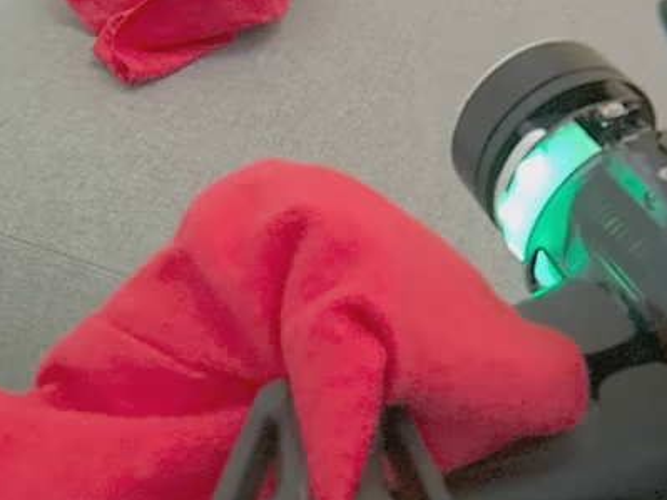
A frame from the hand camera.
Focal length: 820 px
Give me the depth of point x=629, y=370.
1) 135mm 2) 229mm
1)
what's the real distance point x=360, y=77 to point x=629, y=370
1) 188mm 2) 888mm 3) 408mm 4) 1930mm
3)
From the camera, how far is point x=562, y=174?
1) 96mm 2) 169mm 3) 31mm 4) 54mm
2)
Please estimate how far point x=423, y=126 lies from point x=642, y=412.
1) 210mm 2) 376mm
2)
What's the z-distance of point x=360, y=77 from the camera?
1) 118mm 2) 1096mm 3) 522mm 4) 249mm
3)
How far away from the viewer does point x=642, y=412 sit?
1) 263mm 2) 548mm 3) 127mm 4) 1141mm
3)
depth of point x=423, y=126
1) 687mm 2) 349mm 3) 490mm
3)
